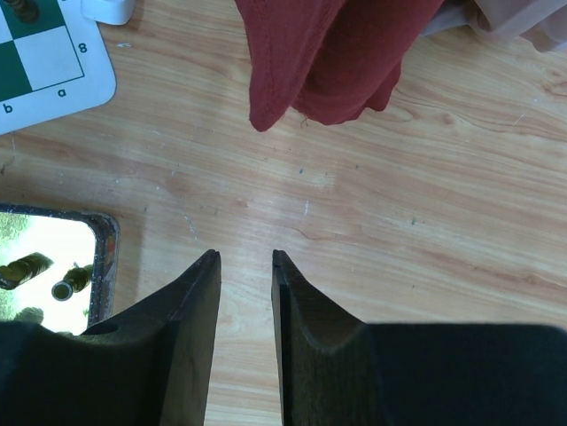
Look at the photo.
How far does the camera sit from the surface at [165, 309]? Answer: 3.4 in
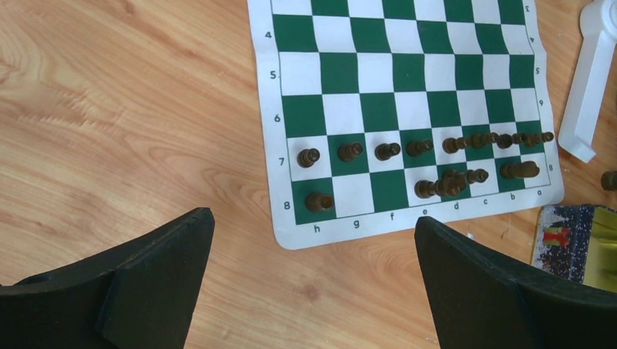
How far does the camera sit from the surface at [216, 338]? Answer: 10.8 in
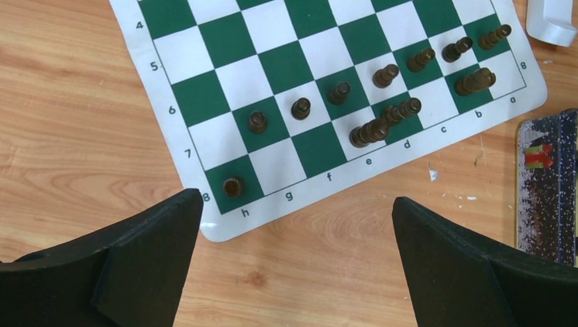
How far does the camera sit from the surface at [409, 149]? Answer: 11.2 in
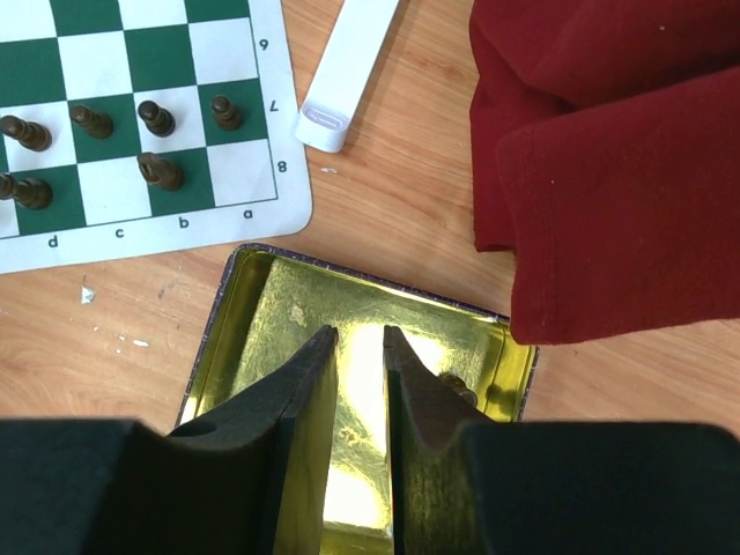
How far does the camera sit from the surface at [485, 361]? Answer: 12.3 in
